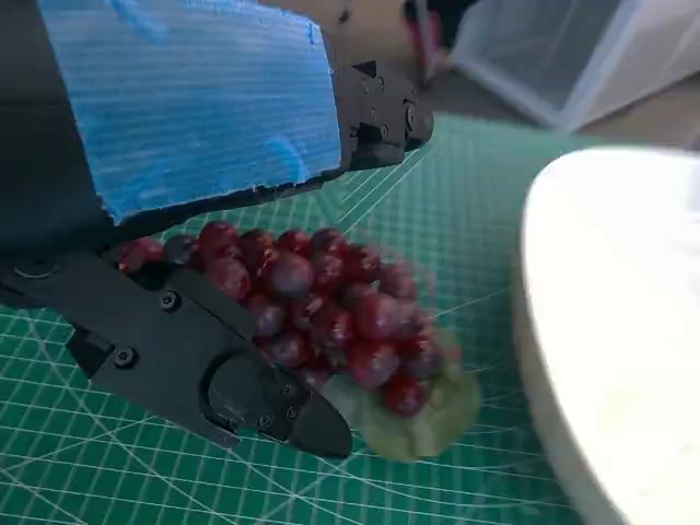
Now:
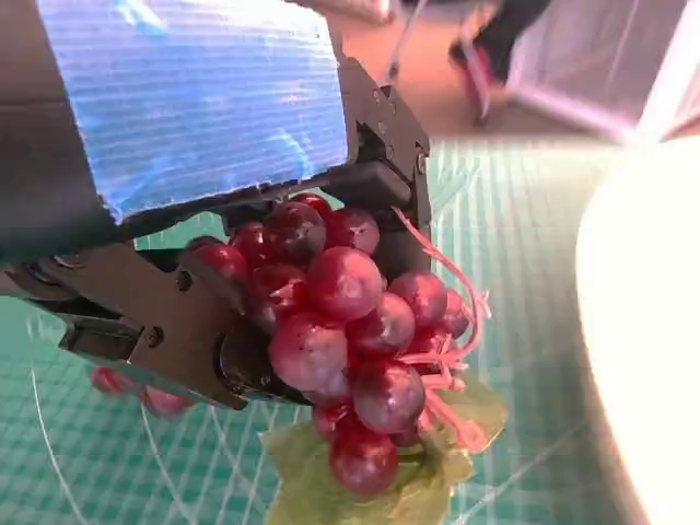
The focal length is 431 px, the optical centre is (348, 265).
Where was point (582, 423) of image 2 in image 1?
[505, 352]
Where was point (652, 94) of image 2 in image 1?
[576, 86]
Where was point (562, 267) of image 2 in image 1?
[500, 232]
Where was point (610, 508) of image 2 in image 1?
[519, 409]
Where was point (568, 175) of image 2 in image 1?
[510, 154]
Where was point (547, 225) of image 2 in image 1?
[490, 196]
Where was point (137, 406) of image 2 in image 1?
hidden
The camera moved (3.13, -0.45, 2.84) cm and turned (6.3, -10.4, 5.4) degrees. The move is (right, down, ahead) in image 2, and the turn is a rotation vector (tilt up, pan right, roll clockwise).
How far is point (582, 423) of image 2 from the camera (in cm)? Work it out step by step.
In image 1: (505, 352)
Lens distortion: small
With the camera's turn undone = (505, 352) rotated by (-6.3, 10.4, -5.4) degrees = (618, 392)
Parallax in x = 618 − 582 = 36 px
Pixels from centre = 618 − 348 = 270 px
Depth = (focal length × move right − pixels from centre × move ahead) ÷ parallax = (431 × 3.13 − 270 × 2.84) ÷ 36 = (1349.03 − 766.8) ÷ 36 = 582.23 ÷ 36 = 16.2 cm
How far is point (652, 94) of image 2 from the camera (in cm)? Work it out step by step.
In image 1: (576, 86)
Lens distortion: small
With the camera's turn undone = (576, 86) rotated by (-6.3, 10.4, -5.4) degrees = (656, 96)
Parallax in x = 656 − 652 = 4 px, too small to triangulate
Estimated depth ≈ 146.0 cm
